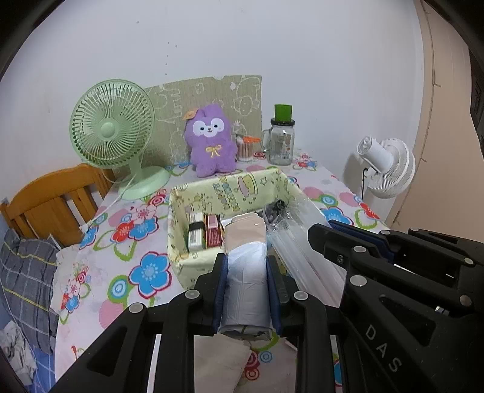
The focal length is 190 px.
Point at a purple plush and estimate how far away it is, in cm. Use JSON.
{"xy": [211, 141], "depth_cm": 48.2}
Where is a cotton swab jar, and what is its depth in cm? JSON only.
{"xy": [245, 148], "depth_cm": 55.8}
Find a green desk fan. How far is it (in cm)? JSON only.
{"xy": [111, 133], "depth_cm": 29.4}
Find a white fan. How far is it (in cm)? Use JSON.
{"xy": [384, 166], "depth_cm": 59.5}
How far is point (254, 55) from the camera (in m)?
0.440
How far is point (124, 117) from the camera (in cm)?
29.3
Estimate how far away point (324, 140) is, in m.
0.689
